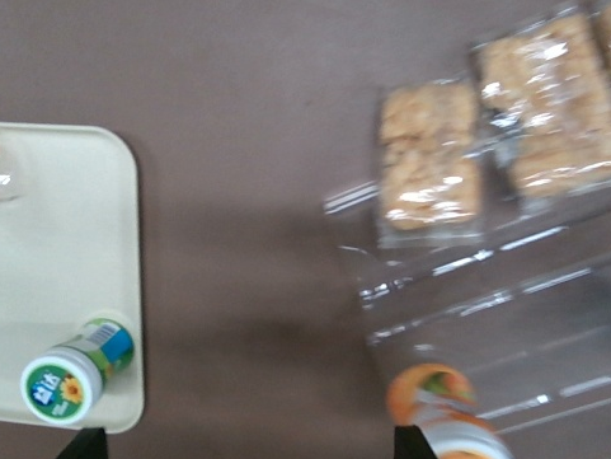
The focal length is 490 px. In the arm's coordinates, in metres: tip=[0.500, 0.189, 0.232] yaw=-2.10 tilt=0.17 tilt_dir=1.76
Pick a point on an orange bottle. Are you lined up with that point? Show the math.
Orange bottle: at (452, 430)
Where the gripper would land: (315, 256)
Gap right in the picture ~ 0.079 m
Gap up in the picture ~ -0.048 m
Picture right, in the arm's axes = (cos(yaw), sin(yaw)) = (cos(-2.10), sin(-2.10)) = (-0.505, -0.863)
Picture up, in the arm's axes = (-sin(yaw), cos(yaw)) = (0.863, -0.505)
Move = gap right * picture right + gap up * picture up = 0.079 * (-0.505, -0.863) + (-0.048) * (0.863, -0.505) = (-0.081, -0.044) m
Target = tip + move = (0.500, 0.189) + (-0.081, -0.044) = (0.419, 0.145) m
Length of the move = sqrt((-0.081)**2 + (-0.044)**2) = 0.092 m
Lined up (within 0.02 m)? 0.092 >= 0.02, so no
